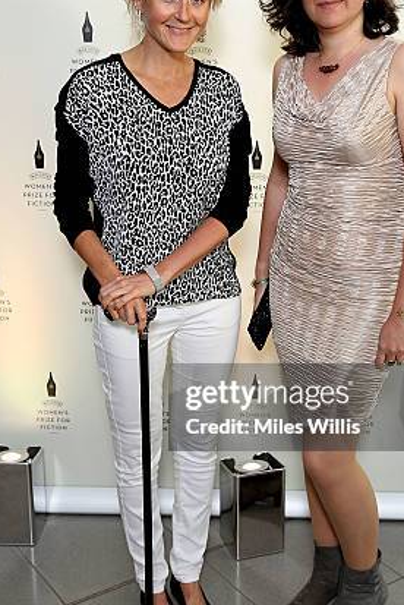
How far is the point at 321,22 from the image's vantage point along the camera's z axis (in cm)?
177

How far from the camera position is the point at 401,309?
1.79m

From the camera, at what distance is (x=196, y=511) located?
6.94ft

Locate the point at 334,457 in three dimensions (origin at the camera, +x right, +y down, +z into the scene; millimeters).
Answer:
(286, 335, 1962)

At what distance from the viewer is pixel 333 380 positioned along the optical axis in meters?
1.91

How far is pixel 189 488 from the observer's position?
6.90 ft

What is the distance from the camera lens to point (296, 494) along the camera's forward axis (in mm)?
2722

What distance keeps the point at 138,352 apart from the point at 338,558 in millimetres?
721

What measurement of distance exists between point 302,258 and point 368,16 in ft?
1.67

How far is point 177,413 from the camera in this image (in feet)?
6.80

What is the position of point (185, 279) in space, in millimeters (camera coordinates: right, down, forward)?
(-35, -50, 1907)

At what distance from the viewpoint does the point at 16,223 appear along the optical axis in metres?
2.54

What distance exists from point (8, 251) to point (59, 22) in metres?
0.65

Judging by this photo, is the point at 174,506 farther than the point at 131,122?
Yes

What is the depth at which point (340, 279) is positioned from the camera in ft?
6.00

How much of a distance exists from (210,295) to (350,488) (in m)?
0.52

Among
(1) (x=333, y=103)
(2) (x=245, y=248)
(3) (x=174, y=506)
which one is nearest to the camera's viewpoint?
(1) (x=333, y=103)

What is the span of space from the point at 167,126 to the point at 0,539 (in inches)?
53.3

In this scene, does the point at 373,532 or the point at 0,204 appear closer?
the point at 373,532

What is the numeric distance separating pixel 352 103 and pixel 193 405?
0.76 meters

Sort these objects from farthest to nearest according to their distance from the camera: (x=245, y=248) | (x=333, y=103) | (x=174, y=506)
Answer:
(x=245, y=248)
(x=174, y=506)
(x=333, y=103)

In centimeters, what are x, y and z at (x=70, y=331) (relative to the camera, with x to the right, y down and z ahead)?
(-38, 8, 263)
